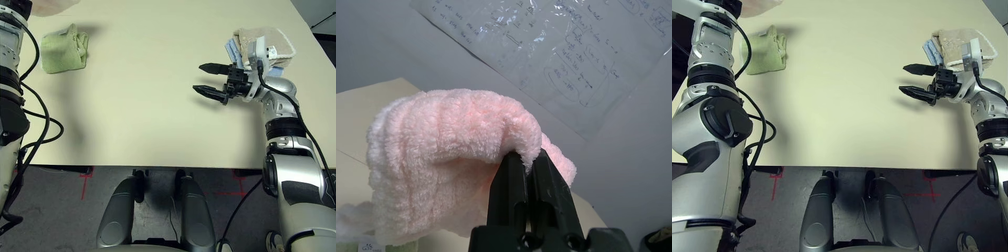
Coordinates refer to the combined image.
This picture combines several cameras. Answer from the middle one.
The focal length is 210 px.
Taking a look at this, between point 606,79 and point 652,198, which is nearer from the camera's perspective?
point 606,79

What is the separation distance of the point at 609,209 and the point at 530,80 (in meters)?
1.375

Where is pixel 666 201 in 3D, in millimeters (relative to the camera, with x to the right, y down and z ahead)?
(1456, 645, 1835)

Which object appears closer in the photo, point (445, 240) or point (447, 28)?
point (445, 240)

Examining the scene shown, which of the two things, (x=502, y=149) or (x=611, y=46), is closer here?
(x=502, y=149)

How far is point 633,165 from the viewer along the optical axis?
1681mm

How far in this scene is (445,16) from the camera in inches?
47.84

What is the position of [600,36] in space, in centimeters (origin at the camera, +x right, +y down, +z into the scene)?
(60.7, -58.0, 128.3)

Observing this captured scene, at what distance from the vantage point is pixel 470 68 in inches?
52.58

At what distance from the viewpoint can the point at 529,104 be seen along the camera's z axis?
4.723 feet

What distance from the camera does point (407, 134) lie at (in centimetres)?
9.8

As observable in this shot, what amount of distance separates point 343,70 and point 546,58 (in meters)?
1.307

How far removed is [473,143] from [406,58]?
141.8cm

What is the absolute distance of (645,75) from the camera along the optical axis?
1.391 metres

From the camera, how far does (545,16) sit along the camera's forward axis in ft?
4.057

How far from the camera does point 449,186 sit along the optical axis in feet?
0.400

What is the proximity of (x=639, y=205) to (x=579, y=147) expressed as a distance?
0.868 metres
